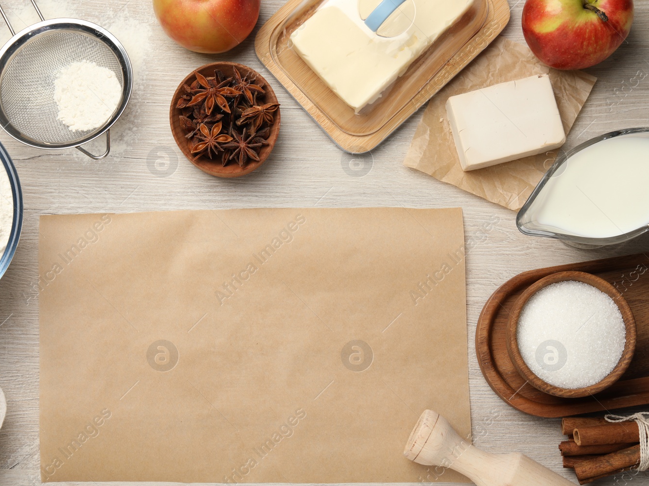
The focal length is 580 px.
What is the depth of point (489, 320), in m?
0.373
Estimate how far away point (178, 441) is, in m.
0.384
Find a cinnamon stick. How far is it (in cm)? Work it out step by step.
Pixel: (589, 449)
Edges: (559, 449), (637, 441)
Size in the image = sqrt((637 - 559)^2 + (449 - 441)^2) = 78 px
Actual size: about 4.9 cm
Depth = focal length * actual size / size in the image = 580 * 4.9 / 78 = 36.4 cm
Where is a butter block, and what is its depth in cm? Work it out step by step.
Pixel: (504, 123)
Edges: (453, 135), (557, 108)
Size in the image = sqrt((557 - 453)^2 + (135 - 108)^2) = 107 px
Actual size: about 7.0 cm
Depth = focal length * actual size / size in the image = 580 * 7.0 / 107 = 37.9 cm
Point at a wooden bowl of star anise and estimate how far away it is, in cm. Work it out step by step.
Pixel: (224, 119)
Edges: (210, 63), (241, 175)
Size in the image = sqrt((241 - 210)^2 + (175 - 63)^2) = 116 px
Actual size: about 7.5 cm
Depth = focal length * actual size / size in the image = 580 * 7.5 / 116 = 37.5 cm
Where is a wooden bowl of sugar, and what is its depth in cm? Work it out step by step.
Pixel: (570, 335)
Edges: (507, 331), (634, 338)
Size in the image = sqrt((634 - 507)^2 + (338 - 331)^2) = 127 px
Actual size: about 7.7 cm
Depth = focal length * actual size / size in the image = 580 * 7.7 / 127 = 35.2 cm
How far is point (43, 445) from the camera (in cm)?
38.5
